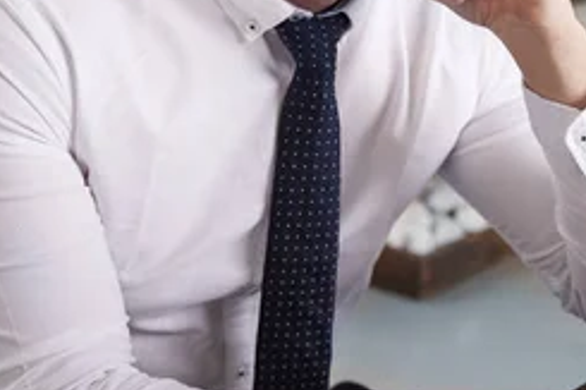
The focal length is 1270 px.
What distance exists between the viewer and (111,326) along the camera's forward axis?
3.54 feet

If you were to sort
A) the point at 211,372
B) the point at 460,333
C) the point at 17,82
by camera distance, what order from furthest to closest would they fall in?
1. the point at 460,333
2. the point at 211,372
3. the point at 17,82

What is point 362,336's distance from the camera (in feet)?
9.16

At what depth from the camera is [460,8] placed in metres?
1.23

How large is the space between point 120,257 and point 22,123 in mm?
187

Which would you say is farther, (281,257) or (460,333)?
(460,333)

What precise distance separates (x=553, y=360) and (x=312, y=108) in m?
1.61

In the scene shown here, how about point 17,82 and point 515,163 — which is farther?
point 515,163

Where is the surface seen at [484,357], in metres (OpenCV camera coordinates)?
(0.40, 0.34, 2.70)

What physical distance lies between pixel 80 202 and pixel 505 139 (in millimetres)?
510

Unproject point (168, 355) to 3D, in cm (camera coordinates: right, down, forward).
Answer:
(-12, 16, 130)

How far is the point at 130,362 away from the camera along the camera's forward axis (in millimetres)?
1098

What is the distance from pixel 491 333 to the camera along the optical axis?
2820 millimetres

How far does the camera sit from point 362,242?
1.37 m

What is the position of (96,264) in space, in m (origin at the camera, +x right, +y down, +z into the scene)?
(-0.16, 0.06, 1.08)

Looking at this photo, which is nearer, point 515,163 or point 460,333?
point 515,163

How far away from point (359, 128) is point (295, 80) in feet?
0.43

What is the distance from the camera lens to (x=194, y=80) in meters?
1.23

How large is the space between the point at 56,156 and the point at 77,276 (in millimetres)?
110

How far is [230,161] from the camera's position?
125 centimetres

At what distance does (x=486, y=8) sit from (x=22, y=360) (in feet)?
1.74

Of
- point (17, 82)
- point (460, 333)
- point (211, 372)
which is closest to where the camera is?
point (17, 82)

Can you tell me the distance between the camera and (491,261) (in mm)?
3209
